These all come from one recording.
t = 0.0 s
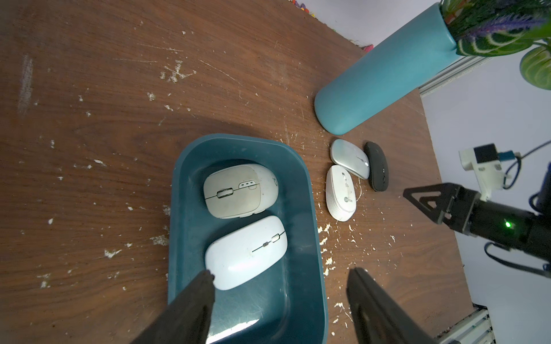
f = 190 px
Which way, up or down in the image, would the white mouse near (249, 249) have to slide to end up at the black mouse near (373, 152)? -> up
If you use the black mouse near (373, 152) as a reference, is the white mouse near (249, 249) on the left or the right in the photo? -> left
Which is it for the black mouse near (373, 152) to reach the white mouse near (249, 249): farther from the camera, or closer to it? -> closer
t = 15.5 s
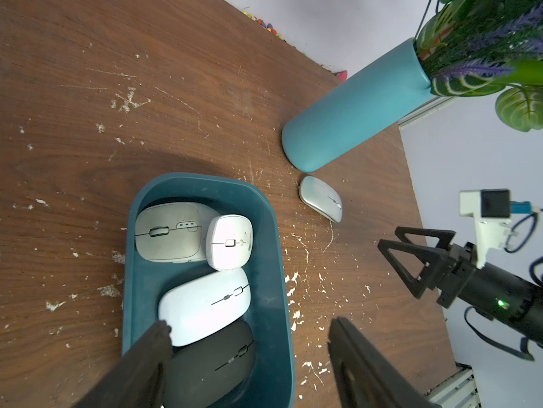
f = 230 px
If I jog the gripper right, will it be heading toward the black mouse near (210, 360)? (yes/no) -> No.
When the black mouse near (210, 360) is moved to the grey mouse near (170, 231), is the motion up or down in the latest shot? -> up
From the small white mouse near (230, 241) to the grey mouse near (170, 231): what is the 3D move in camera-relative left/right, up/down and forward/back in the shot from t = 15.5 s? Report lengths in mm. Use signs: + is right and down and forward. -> -62, -11, -7
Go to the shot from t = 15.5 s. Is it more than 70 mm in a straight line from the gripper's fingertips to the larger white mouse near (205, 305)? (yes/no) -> Yes.
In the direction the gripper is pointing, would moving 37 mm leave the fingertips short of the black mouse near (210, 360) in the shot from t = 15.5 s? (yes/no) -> Yes.
